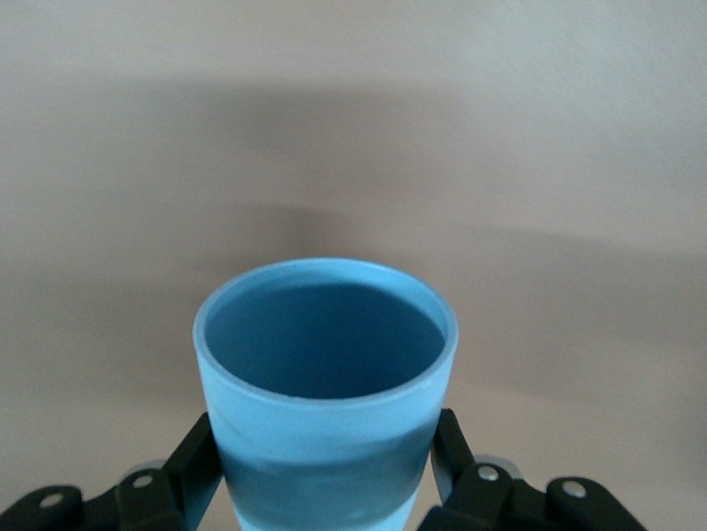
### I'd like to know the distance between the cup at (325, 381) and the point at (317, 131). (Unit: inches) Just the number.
5.4

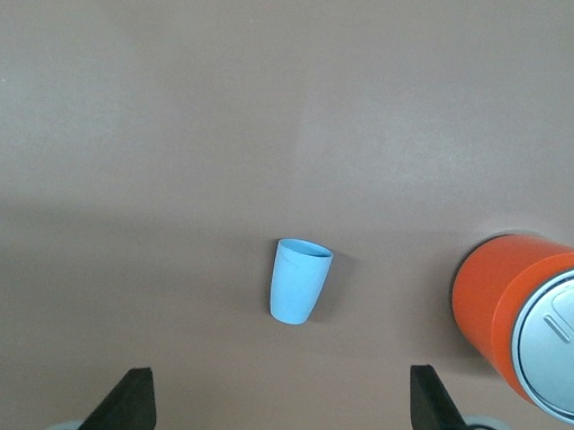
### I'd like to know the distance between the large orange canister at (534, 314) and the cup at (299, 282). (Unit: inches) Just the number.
11.2

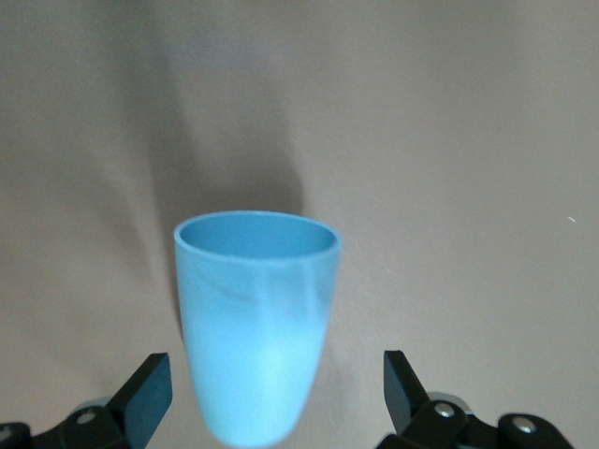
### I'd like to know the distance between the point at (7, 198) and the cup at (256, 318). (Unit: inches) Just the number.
6.0

